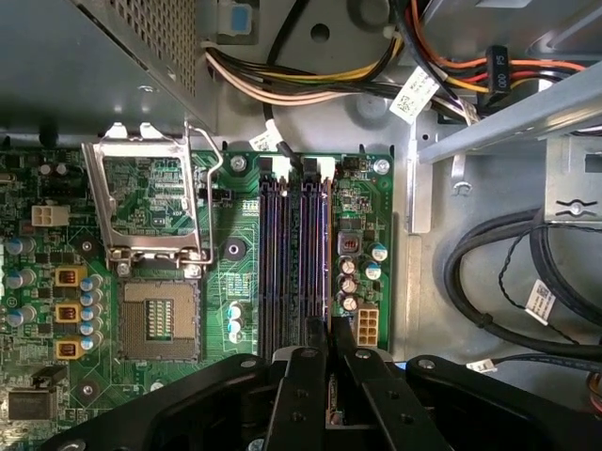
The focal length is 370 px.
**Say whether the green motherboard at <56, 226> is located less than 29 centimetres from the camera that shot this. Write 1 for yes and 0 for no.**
1

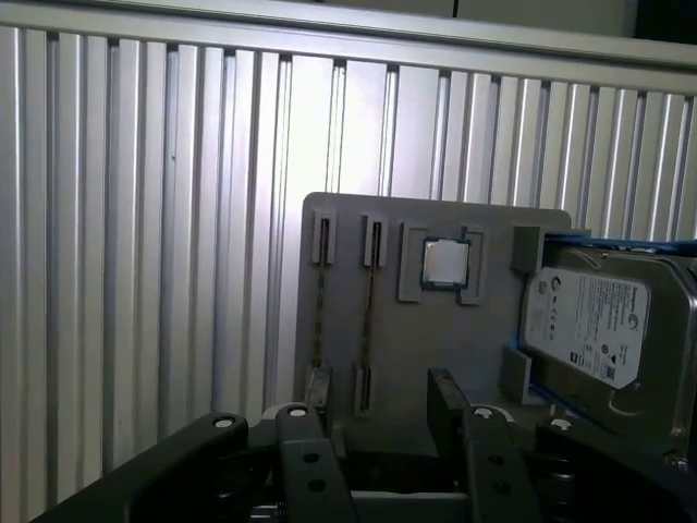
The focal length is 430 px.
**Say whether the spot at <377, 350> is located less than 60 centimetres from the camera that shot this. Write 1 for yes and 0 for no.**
1

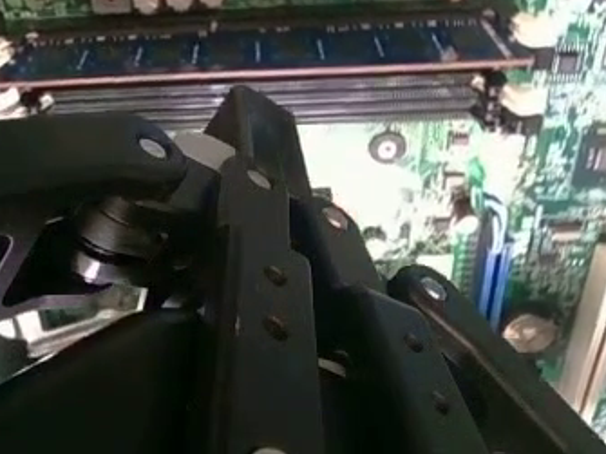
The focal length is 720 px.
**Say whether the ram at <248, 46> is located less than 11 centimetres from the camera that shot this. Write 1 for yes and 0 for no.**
0

